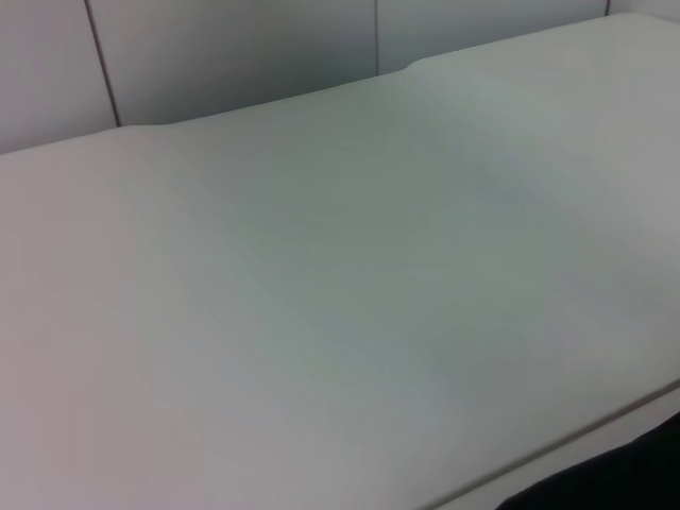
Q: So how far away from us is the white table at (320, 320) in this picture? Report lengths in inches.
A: Roughly 17 in.
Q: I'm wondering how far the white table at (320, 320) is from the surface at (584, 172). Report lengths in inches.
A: Roughly 12 in.
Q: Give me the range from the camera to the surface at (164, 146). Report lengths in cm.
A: Roughly 68 cm.
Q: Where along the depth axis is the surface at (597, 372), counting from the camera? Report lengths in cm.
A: Roughly 38 cm.
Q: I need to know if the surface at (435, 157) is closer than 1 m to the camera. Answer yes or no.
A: Yes.
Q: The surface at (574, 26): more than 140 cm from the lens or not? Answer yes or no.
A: No.
